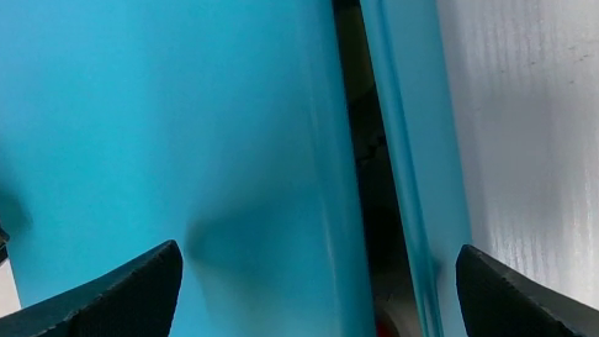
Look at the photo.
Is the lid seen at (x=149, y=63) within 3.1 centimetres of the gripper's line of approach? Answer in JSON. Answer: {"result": false}
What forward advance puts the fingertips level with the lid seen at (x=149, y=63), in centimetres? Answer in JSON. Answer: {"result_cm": 4.1}
